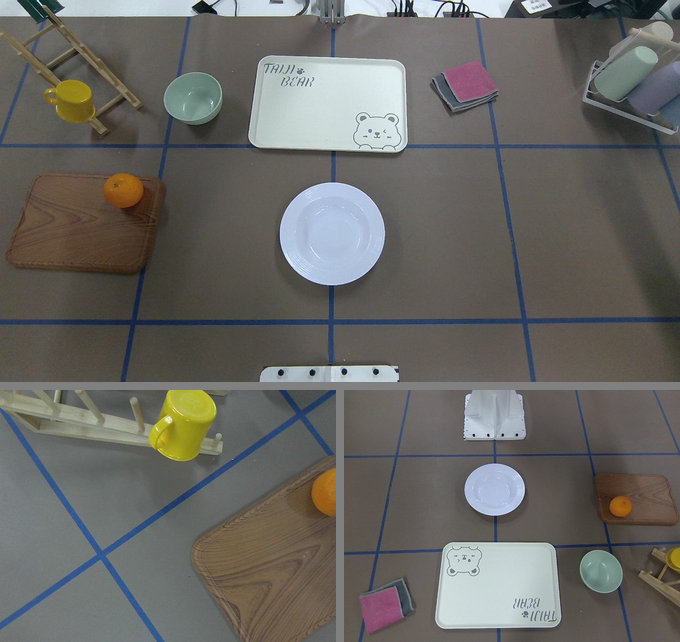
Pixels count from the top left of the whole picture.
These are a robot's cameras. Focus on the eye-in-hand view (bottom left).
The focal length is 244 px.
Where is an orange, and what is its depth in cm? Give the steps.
Pixel: (325, 492)
Endpoints: (323, 473), (323, 513)
Apparent size = 513 − 473 = 40 px
True size ≈ 5.9 cm
Depth = focal length × true size ÷ apparent size = 244 × 5.9 ÷ 40 = 36.0 cm
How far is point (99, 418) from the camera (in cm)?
32.7
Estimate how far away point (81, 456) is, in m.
0.40
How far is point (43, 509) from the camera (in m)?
0.40
